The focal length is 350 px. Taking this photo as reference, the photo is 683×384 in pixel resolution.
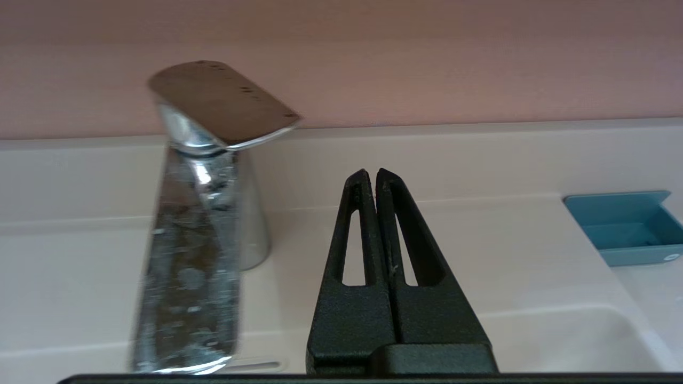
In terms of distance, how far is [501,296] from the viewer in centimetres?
27.3

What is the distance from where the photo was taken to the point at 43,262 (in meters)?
0.308

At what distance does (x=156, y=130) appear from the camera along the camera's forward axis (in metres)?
0.292

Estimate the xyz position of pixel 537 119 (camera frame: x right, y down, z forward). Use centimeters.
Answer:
(18.1, -7.2, 31.2)

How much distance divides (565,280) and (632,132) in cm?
14.8

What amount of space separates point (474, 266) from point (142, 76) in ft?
1.006

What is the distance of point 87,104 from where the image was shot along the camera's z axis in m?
0.269

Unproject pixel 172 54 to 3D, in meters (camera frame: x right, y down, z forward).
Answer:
(-0.122, -0.106, 0.250)

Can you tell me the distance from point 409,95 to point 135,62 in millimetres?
211

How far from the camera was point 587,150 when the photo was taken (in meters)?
0.308

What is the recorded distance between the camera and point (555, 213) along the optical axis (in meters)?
0.332

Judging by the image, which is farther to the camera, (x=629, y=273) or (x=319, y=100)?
(x=629, y=273)

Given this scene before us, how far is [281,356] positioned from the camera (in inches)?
10.10

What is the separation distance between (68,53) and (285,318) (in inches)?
9.83

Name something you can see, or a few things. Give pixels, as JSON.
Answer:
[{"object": "chrome faucet", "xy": [197, 224]}]

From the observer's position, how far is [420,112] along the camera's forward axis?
29.7 cm
